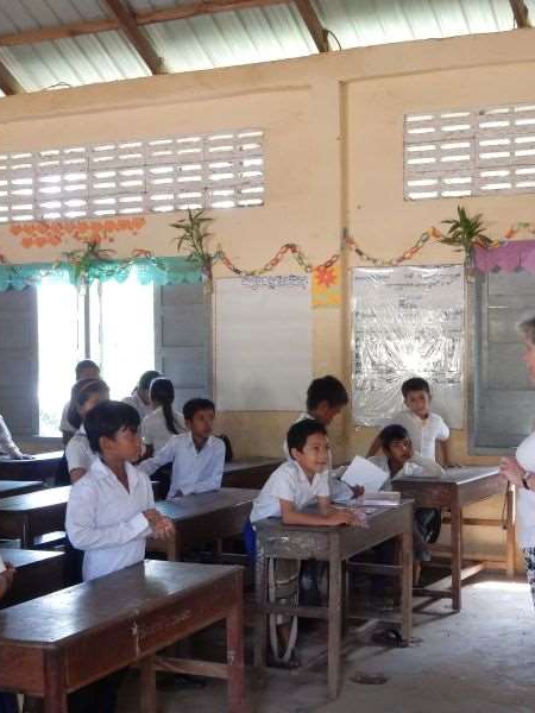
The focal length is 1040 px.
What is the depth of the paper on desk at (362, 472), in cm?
512.5
